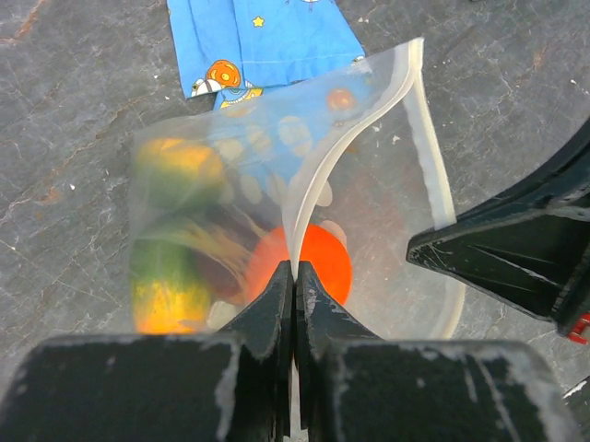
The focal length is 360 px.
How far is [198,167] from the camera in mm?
334

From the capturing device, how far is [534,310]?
0.611 feet

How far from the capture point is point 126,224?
1.109 feet

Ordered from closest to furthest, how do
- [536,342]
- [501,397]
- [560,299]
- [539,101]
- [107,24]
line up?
[501,397] → [560,299] → [107,24] → [536,342] → [539,101]

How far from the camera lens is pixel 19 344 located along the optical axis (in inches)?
12.27

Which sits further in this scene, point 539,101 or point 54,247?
point 539,101

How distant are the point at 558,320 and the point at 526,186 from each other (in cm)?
6.8

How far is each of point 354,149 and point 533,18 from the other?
309mm

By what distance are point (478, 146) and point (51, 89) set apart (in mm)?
456

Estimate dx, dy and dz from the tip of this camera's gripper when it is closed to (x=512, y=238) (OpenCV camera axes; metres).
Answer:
(0.108, -0.010, 0.030)

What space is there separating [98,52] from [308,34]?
21.2cm

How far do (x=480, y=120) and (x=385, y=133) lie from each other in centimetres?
12.5

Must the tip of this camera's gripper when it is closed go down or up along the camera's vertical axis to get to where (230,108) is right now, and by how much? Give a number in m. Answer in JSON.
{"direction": "up", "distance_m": 0.132}

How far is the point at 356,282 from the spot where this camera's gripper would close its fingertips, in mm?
239

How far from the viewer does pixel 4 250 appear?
316 mm

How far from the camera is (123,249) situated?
336mm

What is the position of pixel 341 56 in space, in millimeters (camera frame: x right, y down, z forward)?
(44, -176, 384)

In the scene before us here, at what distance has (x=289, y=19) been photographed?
38.0 cm

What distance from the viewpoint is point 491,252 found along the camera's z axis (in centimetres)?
18.9

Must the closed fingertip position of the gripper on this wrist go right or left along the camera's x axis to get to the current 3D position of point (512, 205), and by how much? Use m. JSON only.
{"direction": "right", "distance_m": 0.107}

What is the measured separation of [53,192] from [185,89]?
0.516 ft

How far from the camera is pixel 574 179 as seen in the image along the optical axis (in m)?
0.152

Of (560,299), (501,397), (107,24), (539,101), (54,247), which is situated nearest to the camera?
(501,397)

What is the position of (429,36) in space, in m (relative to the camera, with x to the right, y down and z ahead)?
(0.152, -0.219, 0.423)

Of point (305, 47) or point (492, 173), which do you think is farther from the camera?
point (492, 173)

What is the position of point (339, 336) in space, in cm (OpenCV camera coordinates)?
(0.8, 2.4, 7.5)

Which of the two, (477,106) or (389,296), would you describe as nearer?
(389,296)
